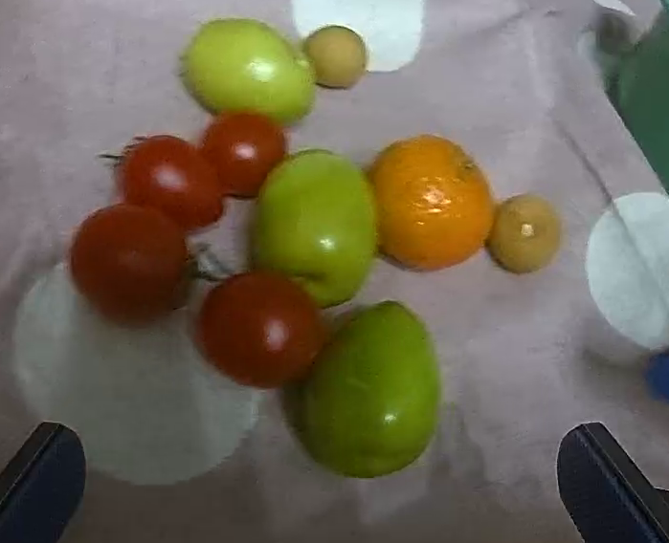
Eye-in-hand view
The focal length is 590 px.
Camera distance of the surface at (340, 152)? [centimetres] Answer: Depth: 21.4 cm.
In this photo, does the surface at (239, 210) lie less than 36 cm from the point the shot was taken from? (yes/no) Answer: yes
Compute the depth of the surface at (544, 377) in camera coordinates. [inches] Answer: Somewhere near 7.5 in.
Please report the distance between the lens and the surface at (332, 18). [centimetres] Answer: 25.2 cm, roughly.
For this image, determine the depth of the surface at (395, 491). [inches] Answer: The surface at (395, 491) sits about 5.9 in away.
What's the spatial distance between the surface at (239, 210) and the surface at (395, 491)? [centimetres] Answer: About 9.6 cm, straight-line.
